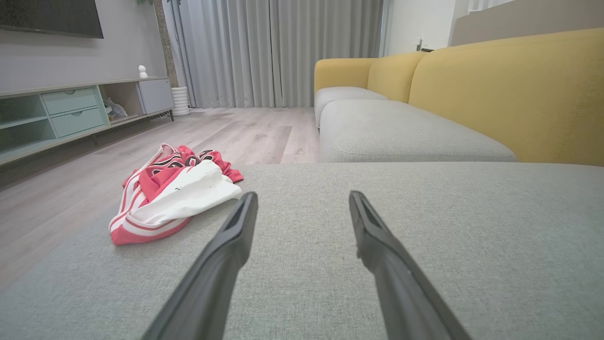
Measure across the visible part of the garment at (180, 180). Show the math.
Real span ≈ 17.5 cm
Opposite edges: (110, 223), (220, 157)
Span in pixels = √((220 − 110)² + (223 − 157)²) = 128 px
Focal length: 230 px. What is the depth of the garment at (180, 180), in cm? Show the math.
Depth = focal length × real span ÷ span in pixels = 230 × 17.5 ÷ 128 = 31.4 cm
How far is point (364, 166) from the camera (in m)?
0.449
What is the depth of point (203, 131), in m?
2.296
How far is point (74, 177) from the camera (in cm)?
134.0
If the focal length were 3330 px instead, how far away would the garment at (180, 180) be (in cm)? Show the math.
Depth = focal length × real span ÷ span in pixels = 3330 × 17.5 ÷ 128 = 455.3 cm
